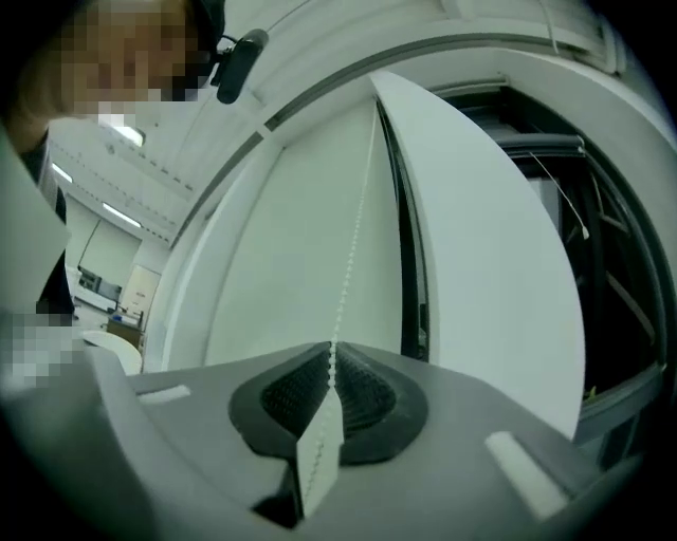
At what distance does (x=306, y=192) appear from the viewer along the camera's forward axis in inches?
18.94

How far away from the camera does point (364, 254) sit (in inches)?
10.52

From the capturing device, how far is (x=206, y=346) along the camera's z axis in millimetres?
492

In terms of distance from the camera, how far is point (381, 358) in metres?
0.08

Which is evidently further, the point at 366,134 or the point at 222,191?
the point at 222,191

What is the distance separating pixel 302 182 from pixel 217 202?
1.74 meters

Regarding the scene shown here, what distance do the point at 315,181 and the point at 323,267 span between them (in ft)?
1.10

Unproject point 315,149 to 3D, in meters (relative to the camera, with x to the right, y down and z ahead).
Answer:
(-0.103, -0.538, 0.630)

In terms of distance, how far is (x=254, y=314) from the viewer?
376 mm

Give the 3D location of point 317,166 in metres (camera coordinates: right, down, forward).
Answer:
(-0.075, -0.369, 0.526)

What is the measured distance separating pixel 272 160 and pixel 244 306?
98.4 cm

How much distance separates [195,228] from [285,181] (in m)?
2.01

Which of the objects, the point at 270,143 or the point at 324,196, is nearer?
the point at 324,196

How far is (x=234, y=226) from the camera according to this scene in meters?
0.68

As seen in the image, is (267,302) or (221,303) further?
(221,303)

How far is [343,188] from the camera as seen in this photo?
384mm

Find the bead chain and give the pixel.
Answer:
[351, 255]

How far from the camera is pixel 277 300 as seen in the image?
34.3cm
